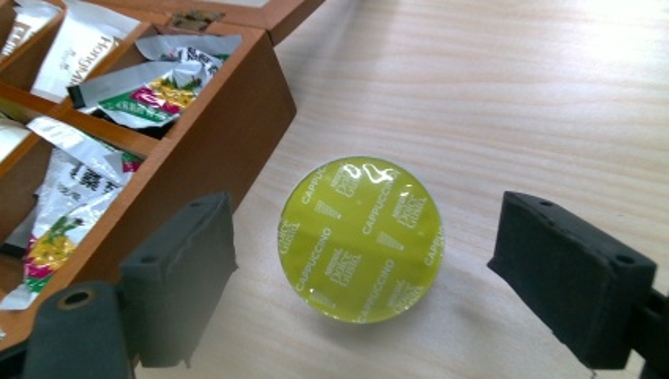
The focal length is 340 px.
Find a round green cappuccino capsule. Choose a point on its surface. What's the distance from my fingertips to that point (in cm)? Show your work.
Where the fingertips would meet: at (360, 215), depth ~ 11.2 cm
Round green cappuccino capsule: at (360, 232), depth ~ 10.8 cm
Ahead = object depth - fingertip depth = 10.8 - 11.2 = -0.4 cm
Right of the fingertips ~ 0.0 cm
Down from the fingertips ~ 0.5 cm
Distance = sqrt(ahead**2 + right**2 + down**2) = sqrt((-0.4)**2 + 0.0**2 + 0.5**2) = 0.6 cm
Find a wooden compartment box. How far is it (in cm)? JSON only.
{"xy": [207, 158], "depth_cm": 13.6}
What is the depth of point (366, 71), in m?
0.193
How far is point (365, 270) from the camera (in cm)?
10.6
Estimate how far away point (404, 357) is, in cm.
12.1
